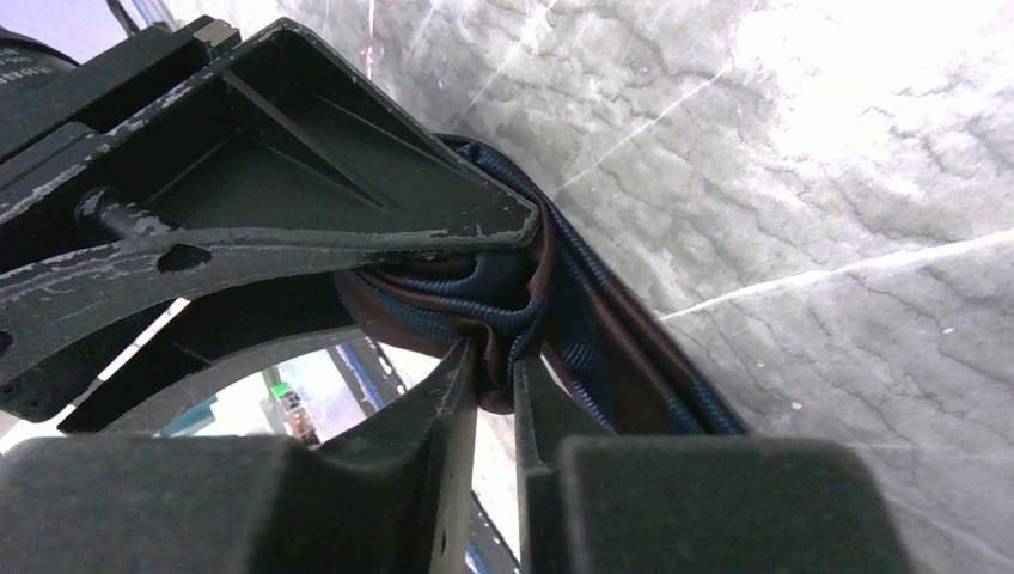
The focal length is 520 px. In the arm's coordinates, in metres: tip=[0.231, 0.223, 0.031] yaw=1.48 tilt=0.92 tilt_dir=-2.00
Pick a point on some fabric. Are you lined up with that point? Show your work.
Fabric: pixel (537, 299)
Spot straight below the gripper: (554, 319)
Gap right in the image ≈ 0.012 m (measured parallel to the ground, though from here the point appears left of the landing spot)
Gap up in the image ≈ 0.022 m
Image right, in the arm's axes = (cos(yaw), sin(yaw)) = (cos(1.48), sin(1.48)) = (0.091, 0.996)
Image up, in the arm's axes = (-sin(yaw), cos(yaw)) = (-0.996, 0.091)
Move = gap right × image right + gap up × image up = 0.012 × (0.091, 0.996) + 0.022 × (-0.996, 0.091) = (-0.021, 0.014) m
Target = tip + move = (0.231, 0.223) + (-0.021, 0.014) = (0.210, 0.237) m
Distance to move = √((-0.021)² + 0.014²) = 0.025 m
Lined up (within 0.02 m)? 0.025 ≥ 0.02, so no
